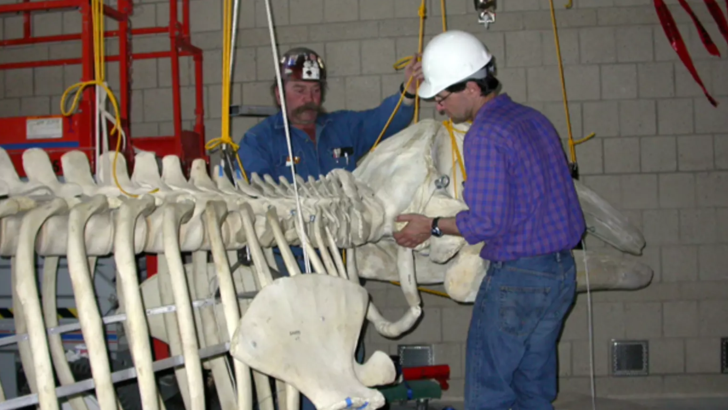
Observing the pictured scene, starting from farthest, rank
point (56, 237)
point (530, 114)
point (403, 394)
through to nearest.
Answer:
point (403, 394) → point (530, 114) → point (56, 237)

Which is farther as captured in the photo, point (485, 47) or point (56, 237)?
point (485, 47)

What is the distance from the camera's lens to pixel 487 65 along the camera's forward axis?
9.73ft

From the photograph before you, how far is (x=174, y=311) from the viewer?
235 cm

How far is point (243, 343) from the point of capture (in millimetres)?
2015

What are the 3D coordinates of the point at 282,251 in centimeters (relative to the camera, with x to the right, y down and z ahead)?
(-29, 17, 237)

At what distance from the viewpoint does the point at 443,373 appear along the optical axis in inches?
186

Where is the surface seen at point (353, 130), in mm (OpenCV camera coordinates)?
(-66, -483, 4303)

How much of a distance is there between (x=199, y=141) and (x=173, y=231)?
2.79 meters

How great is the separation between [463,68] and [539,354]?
1.26 m

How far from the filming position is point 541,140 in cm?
278

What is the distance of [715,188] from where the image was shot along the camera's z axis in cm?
500

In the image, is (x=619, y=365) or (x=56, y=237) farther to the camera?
(x=619, y=365)

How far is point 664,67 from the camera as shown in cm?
502

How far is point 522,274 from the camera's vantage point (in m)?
2.70

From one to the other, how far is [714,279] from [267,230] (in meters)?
3.85

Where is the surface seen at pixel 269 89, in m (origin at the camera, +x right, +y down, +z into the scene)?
(-0.74, -0.90, 5.21)

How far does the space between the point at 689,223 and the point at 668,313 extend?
2.29 feet

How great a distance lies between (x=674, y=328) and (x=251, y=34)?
3921 millimetres

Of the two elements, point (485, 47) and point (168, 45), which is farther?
point (168, 45)

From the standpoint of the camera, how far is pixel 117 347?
377cm

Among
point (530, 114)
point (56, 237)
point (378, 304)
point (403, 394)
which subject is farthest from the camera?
point (378, 304)

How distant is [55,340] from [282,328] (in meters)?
0.84
